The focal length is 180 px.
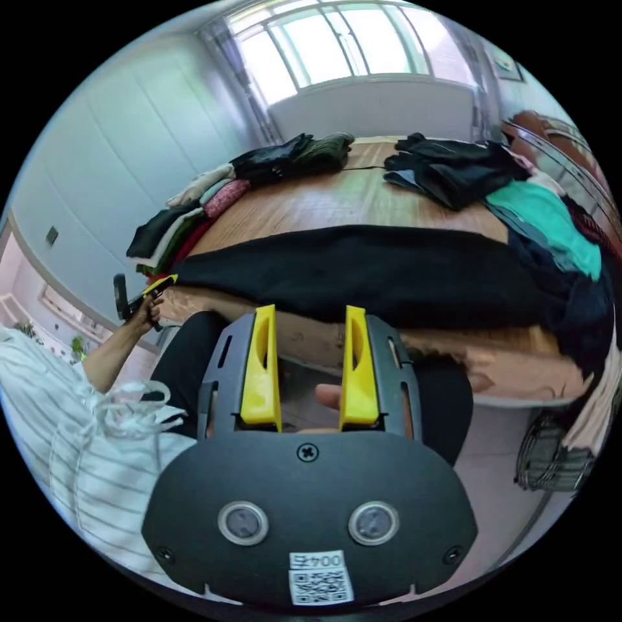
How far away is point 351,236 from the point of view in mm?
455

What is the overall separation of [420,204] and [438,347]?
1.726ft

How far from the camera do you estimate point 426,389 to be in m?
0.241

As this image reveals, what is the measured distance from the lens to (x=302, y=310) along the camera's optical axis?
0.369 m

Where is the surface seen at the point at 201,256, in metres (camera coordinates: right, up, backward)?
(-0.487, 0.250, -0.682)

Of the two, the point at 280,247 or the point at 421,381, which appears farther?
the point at 280,247

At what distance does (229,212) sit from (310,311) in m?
1.024

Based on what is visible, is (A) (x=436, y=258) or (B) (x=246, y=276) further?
(B) (x=246, y=276)

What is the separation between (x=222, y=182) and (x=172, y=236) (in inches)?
21.70

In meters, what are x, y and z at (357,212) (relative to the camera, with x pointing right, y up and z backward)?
(0.159, 0.357, -0.564)

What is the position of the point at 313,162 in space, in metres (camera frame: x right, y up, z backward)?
(0.007, 0.833, -0.786)

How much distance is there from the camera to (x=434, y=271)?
333mm

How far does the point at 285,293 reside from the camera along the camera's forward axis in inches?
15.63

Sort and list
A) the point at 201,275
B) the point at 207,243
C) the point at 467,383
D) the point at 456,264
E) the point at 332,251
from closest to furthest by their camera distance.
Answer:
1. the point at 467,383
2. the point at 456,264
3. the point at 332,251
4. the point at 201,275
5. the point at 207,243

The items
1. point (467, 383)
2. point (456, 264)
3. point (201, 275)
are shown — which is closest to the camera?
point (467, 383)

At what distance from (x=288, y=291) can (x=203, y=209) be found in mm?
976

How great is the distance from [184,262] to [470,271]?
1.072 metres

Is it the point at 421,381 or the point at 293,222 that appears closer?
the point at 421,381

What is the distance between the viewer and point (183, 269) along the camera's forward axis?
700 mm

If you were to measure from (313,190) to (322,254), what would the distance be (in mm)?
536

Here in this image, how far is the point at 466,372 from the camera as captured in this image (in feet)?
0.952

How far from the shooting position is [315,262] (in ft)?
1.474

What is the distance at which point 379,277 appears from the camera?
36.2cm
